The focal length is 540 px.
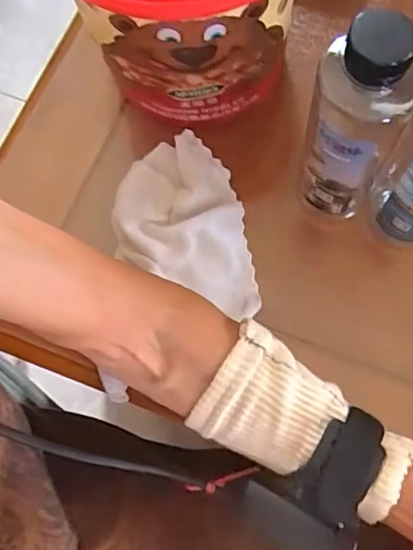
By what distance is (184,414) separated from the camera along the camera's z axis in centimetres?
33.9

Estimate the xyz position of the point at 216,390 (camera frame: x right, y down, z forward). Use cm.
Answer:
(0.6, 6.5, 31.9)

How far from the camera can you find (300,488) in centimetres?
31.9

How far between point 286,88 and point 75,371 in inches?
10.55

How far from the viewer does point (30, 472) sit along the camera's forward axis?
0.40 metres

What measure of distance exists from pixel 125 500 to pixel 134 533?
0.073 feet

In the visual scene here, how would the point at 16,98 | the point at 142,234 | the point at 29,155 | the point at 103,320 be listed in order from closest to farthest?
the point at 103,320 → the point at 142,234 → the point at 29,155 → the point at 16,98

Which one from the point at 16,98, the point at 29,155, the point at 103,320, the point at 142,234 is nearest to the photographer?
the point at 103,320

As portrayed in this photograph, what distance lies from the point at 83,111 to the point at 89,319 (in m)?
0.23

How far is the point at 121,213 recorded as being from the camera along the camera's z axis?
0.38 m

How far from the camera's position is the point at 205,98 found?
0.38m

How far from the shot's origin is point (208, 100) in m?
0.38

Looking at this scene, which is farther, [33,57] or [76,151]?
[33,57]

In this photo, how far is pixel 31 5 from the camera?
100.2 centimetres

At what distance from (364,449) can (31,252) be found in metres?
0.21

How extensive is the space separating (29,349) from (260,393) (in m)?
0.17

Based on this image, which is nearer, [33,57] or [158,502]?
[158,502]

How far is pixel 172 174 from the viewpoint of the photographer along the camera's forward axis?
399mm

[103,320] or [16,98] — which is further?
[16,98]

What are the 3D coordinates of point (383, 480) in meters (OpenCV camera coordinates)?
(0.097, 0.111, 0.299)

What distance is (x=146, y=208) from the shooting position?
1.266 ft

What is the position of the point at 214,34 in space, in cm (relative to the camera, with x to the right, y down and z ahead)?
(0.5, -14.1, 30.6)

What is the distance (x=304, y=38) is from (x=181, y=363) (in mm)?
295
